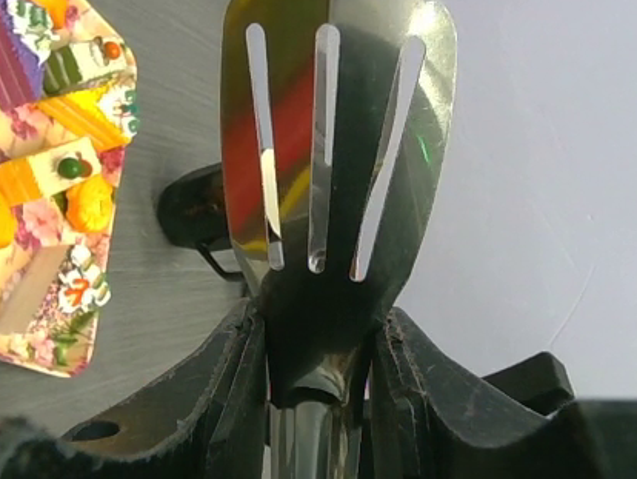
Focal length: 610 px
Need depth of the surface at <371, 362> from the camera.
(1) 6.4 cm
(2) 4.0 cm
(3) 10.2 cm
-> 3
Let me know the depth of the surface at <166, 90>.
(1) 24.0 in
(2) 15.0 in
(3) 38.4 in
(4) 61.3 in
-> 1
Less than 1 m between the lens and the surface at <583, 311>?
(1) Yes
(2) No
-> 1
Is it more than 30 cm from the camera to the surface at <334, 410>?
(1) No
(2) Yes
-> 1
